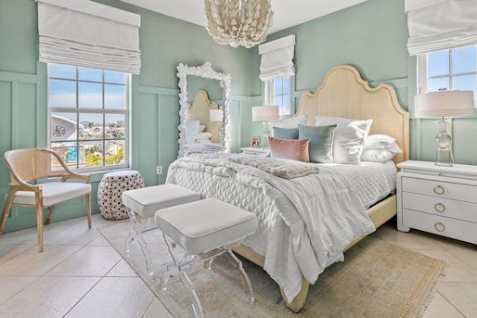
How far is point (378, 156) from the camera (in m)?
2.95
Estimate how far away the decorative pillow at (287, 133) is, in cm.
315.8
